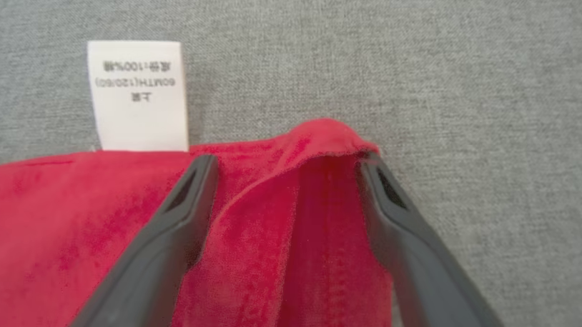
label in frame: yep
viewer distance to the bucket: not in the image
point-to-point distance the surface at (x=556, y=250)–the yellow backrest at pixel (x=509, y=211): not in frame
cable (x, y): no cable visible
